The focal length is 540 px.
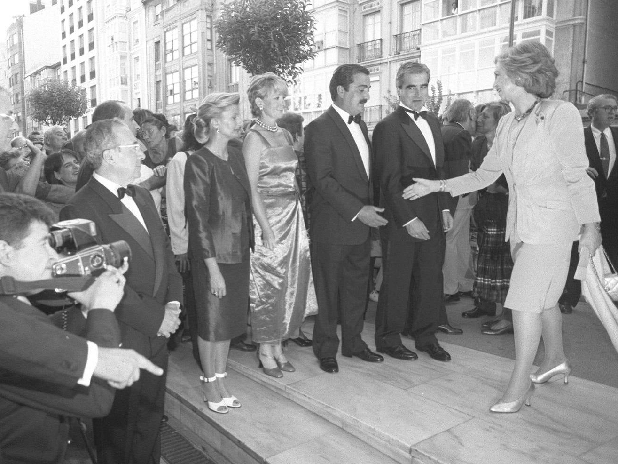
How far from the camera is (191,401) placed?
3.03 metres

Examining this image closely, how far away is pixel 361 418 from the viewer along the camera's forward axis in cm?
262

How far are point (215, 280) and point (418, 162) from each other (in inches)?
59.0

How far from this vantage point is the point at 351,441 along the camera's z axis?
101 inches

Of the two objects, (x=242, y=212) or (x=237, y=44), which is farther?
(x=237, y=44)

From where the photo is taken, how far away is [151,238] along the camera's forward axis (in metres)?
2.13

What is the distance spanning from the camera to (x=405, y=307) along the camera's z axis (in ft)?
11.4

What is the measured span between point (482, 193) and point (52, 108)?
1027 cm

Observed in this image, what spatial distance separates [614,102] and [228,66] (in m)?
18.7

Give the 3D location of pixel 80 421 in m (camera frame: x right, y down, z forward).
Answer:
(-1.09, 0.90, 2.58)

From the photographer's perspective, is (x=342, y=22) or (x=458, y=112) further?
(x=342, y=22)

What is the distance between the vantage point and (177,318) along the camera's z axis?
6.88 feet

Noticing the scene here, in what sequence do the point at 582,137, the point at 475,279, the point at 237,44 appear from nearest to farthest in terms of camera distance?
the point at 582,137 → the point at 475,279 → the point at 237,44

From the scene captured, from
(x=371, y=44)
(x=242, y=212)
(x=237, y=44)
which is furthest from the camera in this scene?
(x=371, y=44)

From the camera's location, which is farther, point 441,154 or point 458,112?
point 458,112

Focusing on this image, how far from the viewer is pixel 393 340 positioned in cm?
352

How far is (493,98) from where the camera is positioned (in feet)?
46.0

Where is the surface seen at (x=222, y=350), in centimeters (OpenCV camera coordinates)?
(-45, 61, 280)

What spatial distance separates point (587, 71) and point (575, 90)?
4.09 ft

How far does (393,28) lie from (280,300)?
13798 millimetres

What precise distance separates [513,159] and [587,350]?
177 centimetres

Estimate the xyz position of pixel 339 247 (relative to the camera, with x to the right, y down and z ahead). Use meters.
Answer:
(0.18, 0.10, 3.29)

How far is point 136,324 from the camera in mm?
1984
